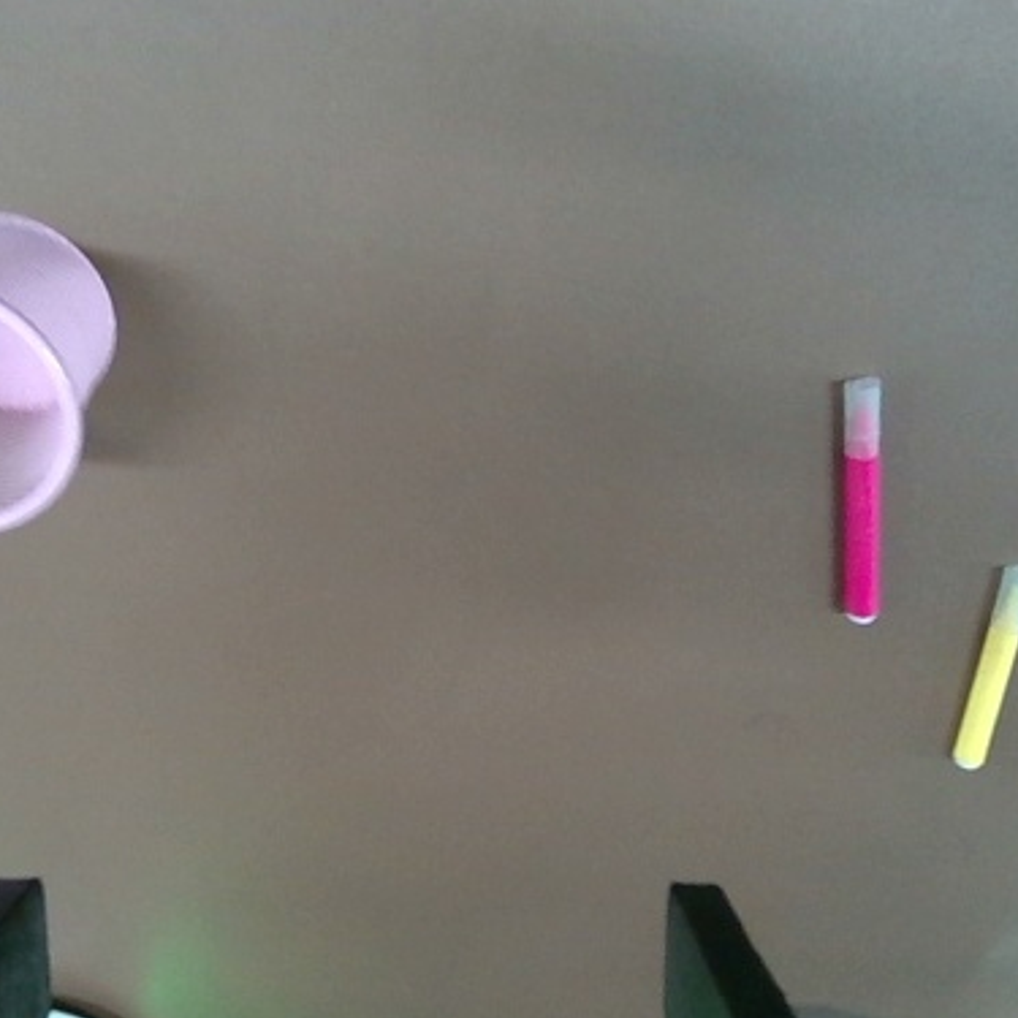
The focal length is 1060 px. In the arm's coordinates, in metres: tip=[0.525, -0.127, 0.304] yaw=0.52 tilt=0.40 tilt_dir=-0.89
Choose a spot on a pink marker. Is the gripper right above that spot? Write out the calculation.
Pink marker: at (864, 389)
Going straight down, the gripper lands at: (344, 356)
Error right in the image ~ 0.229 m
Error up in the image ~ -0.023 m
Image right, in the arm's axes = (cos(yaw), sin(yaw)) = (cos(0.52), sin(0.52)) = (0.868, 0.497)
Image up, in the arm's axes = (-sin(yaw), cos(yaw)) = (-0.497, 0.868)
Move = error right * image right + error up * image up = 0.229 * (0.868, 0.497) + (-0.023) * (-0.497, 0.868) = (0.210, 0.094) m
New position = tip + move = (0.525, -0.127) + (0.210, 0.094) = (0.735, -0.033) m
Length of the move = sqrt(0.210**2 + 0.094**2) = 0.230 m
Lined up (within 0.02 m)? 0.230 >= 0.02, so no
